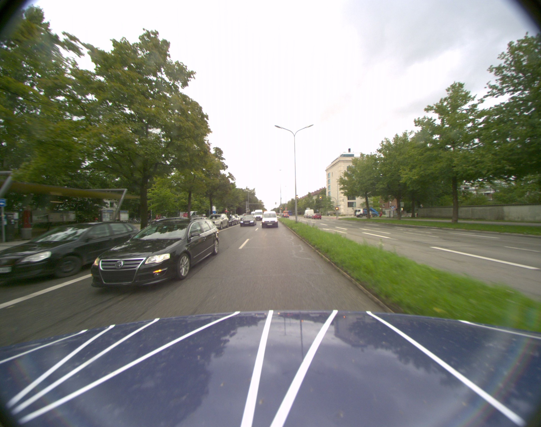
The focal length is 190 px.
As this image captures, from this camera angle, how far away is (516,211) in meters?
22.8

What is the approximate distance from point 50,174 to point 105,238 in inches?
206

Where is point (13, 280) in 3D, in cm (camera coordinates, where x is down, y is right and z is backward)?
(151, -597, -439)

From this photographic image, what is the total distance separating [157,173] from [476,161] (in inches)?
810

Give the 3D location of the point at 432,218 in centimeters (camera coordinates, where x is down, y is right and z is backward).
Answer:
(43, 2439, -2872)

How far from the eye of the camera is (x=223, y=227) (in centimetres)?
2055

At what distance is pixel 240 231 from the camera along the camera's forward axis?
17.9 metres

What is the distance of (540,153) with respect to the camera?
12077 millimetres

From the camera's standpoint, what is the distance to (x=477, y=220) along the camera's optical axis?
2244 cm

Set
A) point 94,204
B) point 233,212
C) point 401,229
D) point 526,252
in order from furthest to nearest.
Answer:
point 233,212 > point 94,204 > point 401,229 > point 526,252

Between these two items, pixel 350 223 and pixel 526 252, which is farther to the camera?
pixel 350 223

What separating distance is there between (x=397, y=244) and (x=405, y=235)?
4.33 m

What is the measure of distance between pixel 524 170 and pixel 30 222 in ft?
130

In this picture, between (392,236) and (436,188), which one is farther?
(436,188)

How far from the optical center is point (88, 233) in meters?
5.98

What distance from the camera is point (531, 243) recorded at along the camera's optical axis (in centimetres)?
946

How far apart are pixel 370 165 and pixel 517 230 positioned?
54.4 feet

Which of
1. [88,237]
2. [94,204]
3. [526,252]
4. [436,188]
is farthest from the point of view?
[436,188]

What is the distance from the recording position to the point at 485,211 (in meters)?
26.1

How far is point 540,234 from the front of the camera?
11.4 metres

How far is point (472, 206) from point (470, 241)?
26.0 m

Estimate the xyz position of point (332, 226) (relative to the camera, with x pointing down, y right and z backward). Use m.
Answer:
(1.21, 6.67, -20.84)

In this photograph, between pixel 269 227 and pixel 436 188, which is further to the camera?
pixel 436 188
